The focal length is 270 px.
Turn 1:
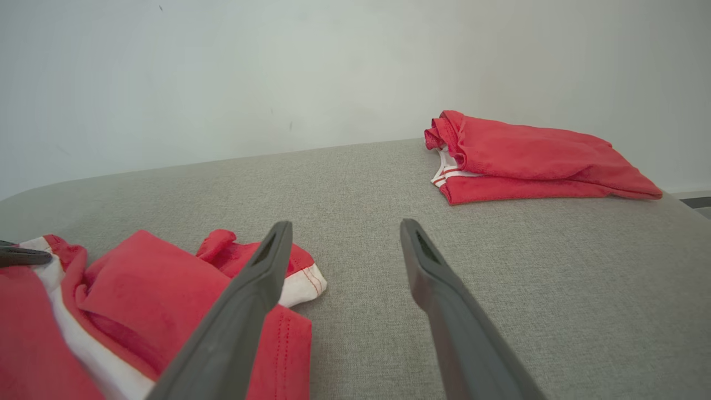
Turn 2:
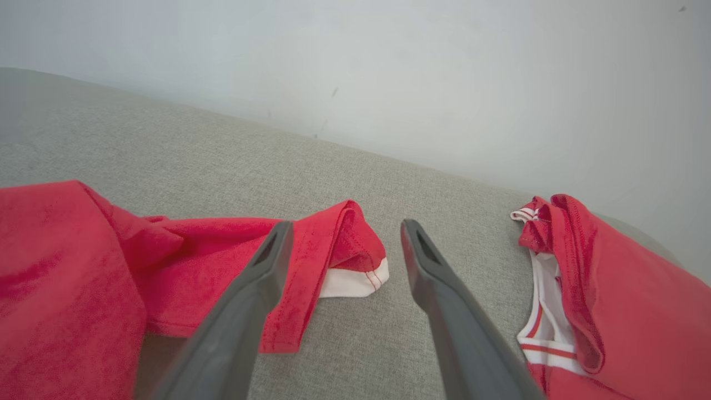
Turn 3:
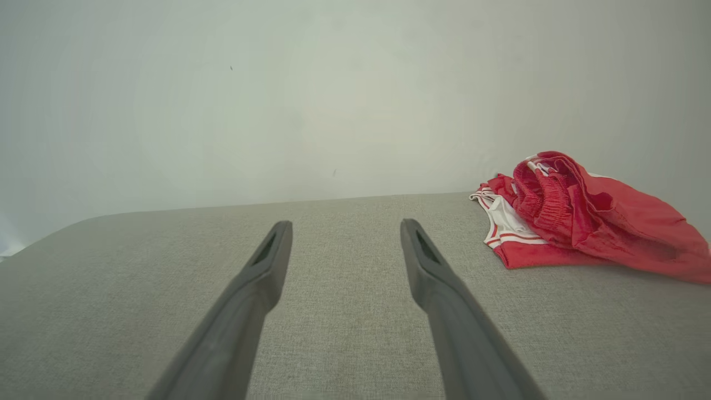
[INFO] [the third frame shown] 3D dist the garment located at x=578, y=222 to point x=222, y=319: 31.9 centimetres
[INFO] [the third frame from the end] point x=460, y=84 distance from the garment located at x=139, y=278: 60.0 centimetres
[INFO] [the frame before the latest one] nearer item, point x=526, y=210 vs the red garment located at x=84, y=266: the red garment located at x=84, y=266
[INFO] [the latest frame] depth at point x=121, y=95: 60.3 centimetres
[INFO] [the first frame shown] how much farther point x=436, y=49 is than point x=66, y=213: 17.3 centimetres
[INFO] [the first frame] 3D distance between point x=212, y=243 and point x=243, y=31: 47.4 centimetres
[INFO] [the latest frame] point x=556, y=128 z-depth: 55.2 centimetres
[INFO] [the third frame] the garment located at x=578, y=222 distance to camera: 26.1 centimetres
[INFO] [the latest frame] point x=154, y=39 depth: 54.6 centimetres
